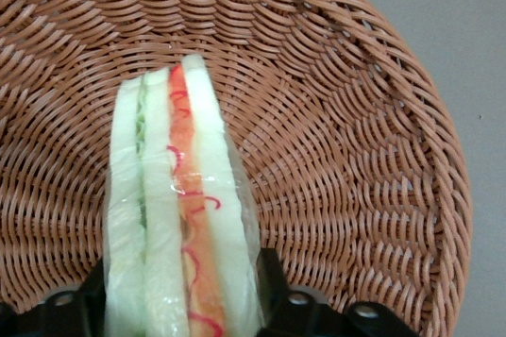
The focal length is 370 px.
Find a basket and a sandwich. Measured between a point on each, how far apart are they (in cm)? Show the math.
Basket: at (342, 104), depth ~ 20.4 cm
Sandwich: at (177, 228), depth ~ 13.2 cm
Offset across the image ~ 9.9 cm
Depth offset = 20.4 - 13.2 = 7.2 cm
Total distance = sqrt(offset across the image**2 + depth offset**2) = sqrt(9.9**2 + 7.2**2) = 12.2 cm
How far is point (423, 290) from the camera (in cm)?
18.7
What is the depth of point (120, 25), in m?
0.195
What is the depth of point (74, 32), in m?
0.189
